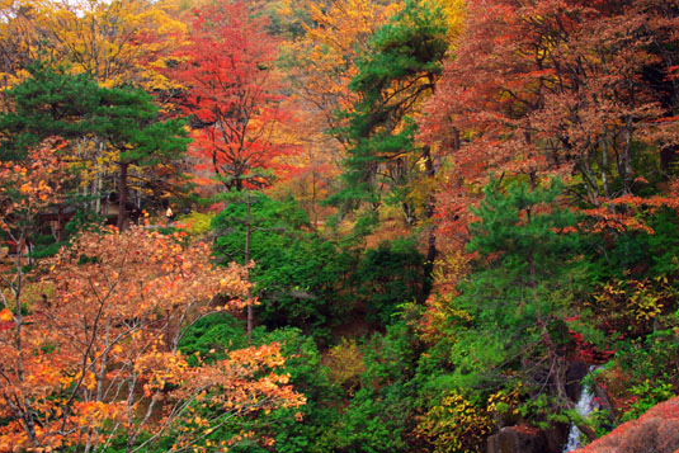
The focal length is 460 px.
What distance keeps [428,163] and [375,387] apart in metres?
7.35

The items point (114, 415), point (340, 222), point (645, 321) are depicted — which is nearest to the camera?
point (114, 415)

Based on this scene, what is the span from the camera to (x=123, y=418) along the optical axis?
21.1ft

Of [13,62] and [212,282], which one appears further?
[13,62]

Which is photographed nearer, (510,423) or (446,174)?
(510,423)

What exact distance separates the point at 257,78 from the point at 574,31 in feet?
44.5

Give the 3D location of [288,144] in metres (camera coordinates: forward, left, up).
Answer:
(20.46, 2.21, 3.64)

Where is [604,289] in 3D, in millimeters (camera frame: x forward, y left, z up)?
(9902, -5830, -1392)

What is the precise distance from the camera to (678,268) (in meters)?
9.17

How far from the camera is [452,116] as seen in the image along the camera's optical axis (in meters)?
12.3

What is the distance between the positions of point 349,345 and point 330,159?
1076 cm

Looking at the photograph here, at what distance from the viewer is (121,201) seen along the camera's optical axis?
54.5 feet

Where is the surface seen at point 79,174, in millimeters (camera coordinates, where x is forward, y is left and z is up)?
(18867, 10251, 2074)

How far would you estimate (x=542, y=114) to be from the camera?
999 centimetres

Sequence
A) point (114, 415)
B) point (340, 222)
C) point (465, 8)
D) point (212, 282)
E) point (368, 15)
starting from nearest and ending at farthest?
point (114, 415), point (212, 282), point (465, 8), point (340, 222), point (368, 15)

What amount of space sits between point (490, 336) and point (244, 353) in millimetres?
4571

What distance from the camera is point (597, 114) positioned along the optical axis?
371 inches

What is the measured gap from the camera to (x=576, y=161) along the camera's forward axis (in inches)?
417

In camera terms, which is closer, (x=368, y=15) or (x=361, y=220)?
(x=361, y=220)

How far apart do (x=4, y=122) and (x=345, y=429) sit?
12.7m

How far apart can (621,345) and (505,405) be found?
2587 millimetres

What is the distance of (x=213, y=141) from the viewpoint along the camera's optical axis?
65.0 ft

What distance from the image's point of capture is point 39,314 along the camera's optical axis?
804 centimetres
